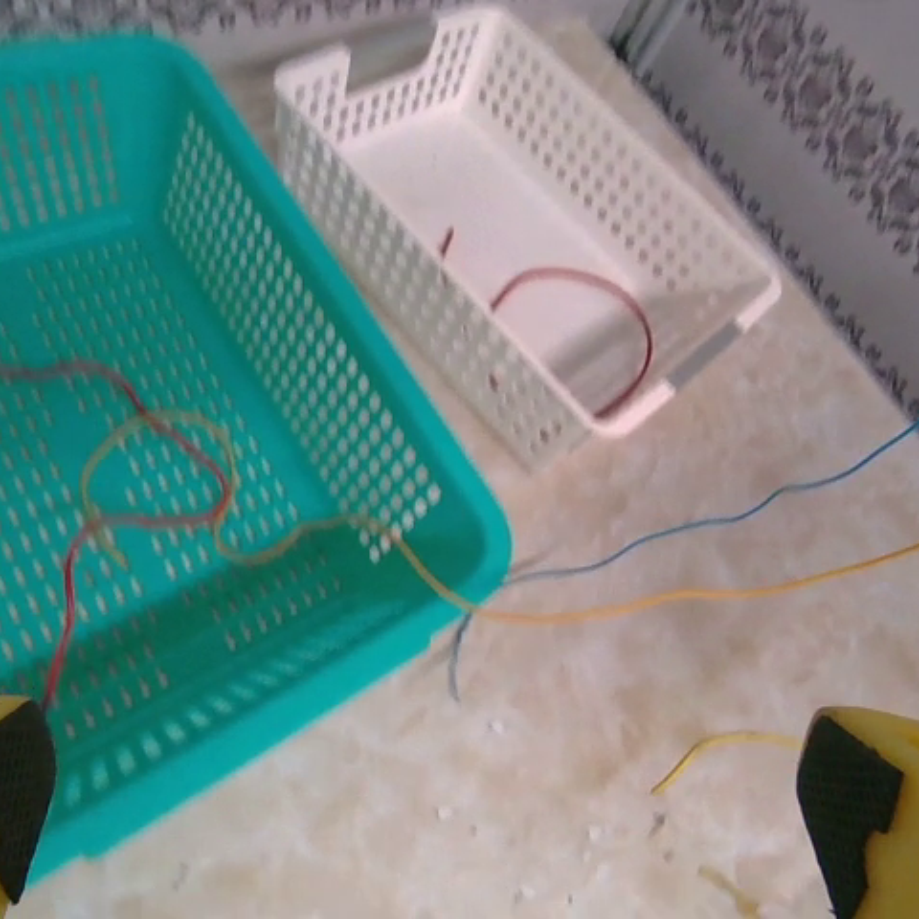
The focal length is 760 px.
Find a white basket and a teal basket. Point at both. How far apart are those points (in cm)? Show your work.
White basket: pixel (393, 211), depth ~ 42.2 cm
Teal basket: pixel (297, 288), depth ~ 37.9 cm
Offset in the image plane ~ 7.1 cm
Depth offset = 42.2 - 37.9 = 4.3 cm
Straight-line distance = sqrt(offset in the image plane**2 + depth offset**2) = sqrt(7.1**2 + 4.3**2) = 8.3 cm
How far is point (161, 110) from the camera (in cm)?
41.4
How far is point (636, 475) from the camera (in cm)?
49.7
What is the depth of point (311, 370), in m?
0.39
